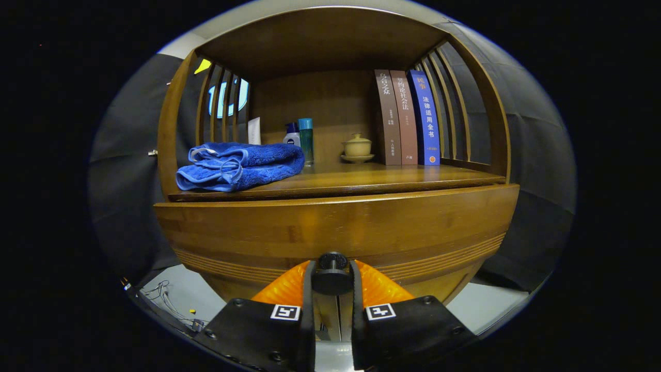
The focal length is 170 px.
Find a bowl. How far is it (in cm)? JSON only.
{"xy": [359, 145], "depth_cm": 40.4}
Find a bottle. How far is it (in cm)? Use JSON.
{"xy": [303, 122], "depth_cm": 41.0}
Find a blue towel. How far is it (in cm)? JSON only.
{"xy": [233, 167], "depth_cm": 18.5}
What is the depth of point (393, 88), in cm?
28.5
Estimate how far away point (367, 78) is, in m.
0.419
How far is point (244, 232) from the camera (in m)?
0.145
